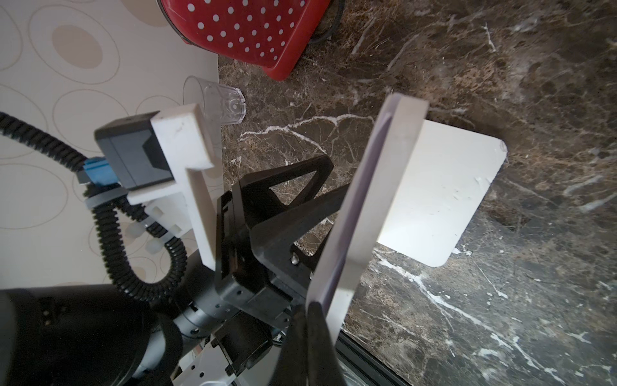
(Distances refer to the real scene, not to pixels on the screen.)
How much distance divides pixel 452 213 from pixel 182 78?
1.871 feet

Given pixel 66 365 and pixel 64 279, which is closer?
pixel 66 365

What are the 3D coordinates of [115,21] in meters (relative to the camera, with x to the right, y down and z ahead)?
(-0.343, -0.284, 0.384)

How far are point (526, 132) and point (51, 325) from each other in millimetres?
343

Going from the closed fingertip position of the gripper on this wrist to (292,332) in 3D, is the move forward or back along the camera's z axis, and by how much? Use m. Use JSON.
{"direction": "back", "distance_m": 0.020}

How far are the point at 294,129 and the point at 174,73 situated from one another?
1.068 feet

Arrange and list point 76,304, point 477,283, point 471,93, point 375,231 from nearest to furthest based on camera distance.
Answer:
point 375,231
point 76,304
point 471,93
point 477,283

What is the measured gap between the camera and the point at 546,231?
0.198 meters

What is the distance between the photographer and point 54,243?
0.401 metres

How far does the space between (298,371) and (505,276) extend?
26.6cm

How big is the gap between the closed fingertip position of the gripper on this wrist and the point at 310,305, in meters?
0.008

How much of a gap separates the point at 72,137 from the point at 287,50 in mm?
409

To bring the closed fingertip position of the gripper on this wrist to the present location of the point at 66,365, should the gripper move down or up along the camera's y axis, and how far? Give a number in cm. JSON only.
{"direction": "down", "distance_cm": 2.1}

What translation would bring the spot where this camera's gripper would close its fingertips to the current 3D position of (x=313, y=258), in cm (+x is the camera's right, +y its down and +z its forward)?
(0.4, -0.6, 6.0)

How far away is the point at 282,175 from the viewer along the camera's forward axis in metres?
0.186

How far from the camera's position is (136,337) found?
0.124m

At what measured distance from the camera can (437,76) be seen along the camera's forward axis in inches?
8.92

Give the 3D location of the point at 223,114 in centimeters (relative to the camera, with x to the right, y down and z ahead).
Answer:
(-15.8, -13.5, 40.3)

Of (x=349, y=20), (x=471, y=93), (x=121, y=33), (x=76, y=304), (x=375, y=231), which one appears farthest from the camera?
(x=121, y=33)

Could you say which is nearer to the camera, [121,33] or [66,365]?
[66,365]

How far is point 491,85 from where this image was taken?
201mm

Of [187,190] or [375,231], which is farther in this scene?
[187,190]

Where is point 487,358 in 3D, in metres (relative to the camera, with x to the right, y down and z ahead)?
(0.208, 0.180, 0.248)

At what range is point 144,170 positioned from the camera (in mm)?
111

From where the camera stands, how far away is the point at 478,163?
21.2 cm

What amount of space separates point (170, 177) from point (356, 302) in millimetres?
335

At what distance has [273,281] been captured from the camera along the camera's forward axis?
130mm
